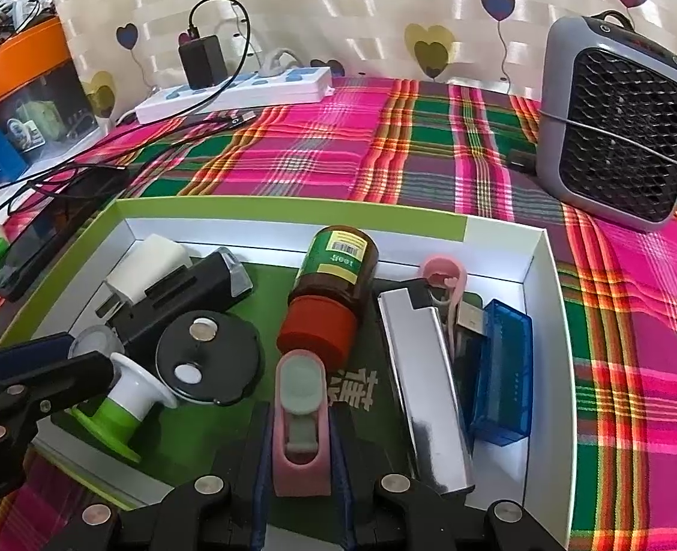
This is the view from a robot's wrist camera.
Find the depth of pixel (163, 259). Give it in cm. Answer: The z-distance from the camera to pixel (163, 259) is 17.1 cm.
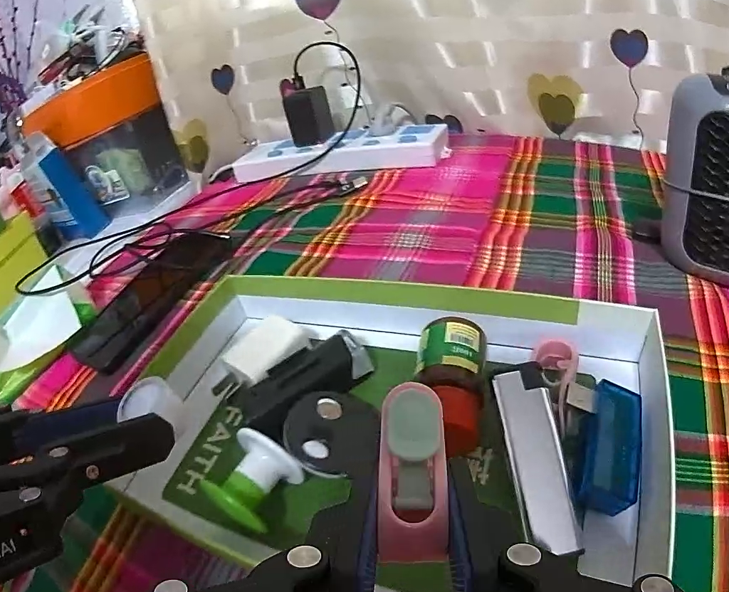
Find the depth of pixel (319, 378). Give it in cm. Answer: The z-distance from the camera to pixel (319, 378) is 19.6 cm.
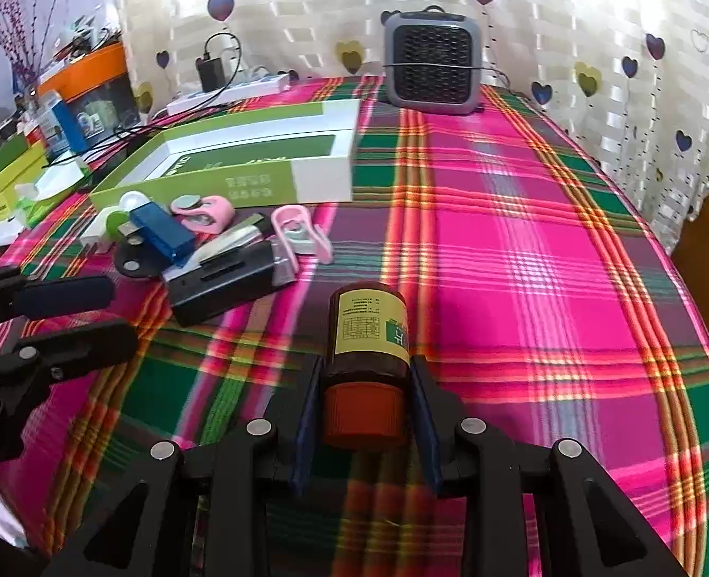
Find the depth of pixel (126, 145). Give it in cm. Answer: The z-distance from the camera to pixel (126, 145) is 38.8 cm.
